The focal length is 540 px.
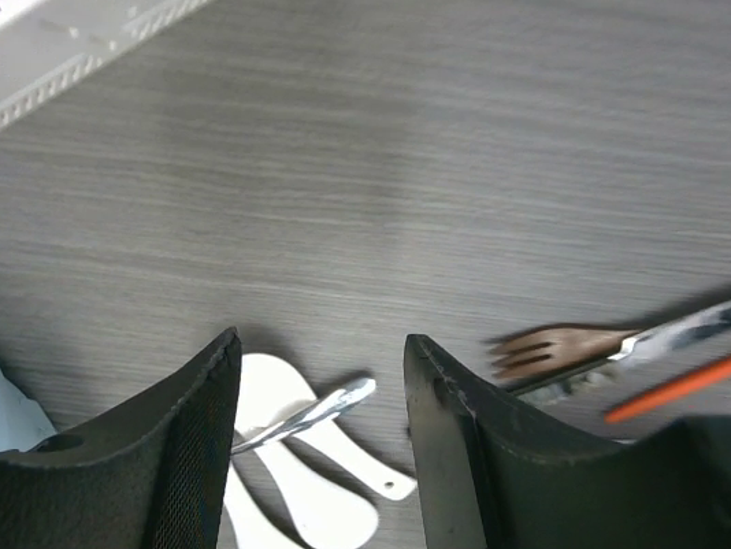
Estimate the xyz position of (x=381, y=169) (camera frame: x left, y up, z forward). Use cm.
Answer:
(-0.7, 5.0, 25.7)

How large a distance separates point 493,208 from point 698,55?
0.376ft

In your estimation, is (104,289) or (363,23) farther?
(104,289)

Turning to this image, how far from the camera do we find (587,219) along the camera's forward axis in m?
0.271

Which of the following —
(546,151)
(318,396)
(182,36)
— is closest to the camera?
(182,36)

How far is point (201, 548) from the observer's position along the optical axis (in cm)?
9.8

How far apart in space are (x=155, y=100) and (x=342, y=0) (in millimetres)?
95

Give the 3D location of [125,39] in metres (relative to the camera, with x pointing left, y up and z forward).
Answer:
(0.100, 0.098, 0.217)

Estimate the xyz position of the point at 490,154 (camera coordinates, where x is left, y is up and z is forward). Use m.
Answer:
(-0.059, 0.057, 0.258)

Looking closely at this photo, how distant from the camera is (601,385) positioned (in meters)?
0.297

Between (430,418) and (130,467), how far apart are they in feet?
0.204

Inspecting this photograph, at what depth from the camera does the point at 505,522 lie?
0.066 m

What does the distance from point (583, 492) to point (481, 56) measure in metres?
0.231

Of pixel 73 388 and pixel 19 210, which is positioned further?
pixel 73 388

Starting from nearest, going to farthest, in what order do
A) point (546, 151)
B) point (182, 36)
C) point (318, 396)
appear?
point (182, 36)
point (546, 151)
point (318, 396)

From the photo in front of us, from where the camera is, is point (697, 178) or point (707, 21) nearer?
point (707, 21)

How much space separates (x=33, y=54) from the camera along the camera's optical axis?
18.2 centimetres

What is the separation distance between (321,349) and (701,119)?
0.216 m

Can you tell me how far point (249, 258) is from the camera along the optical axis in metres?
0.264

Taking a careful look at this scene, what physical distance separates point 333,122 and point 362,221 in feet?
0.159

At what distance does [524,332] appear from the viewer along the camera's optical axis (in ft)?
0.938

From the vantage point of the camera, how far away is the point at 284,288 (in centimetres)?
27.0

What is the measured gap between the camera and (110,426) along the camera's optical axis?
81mm
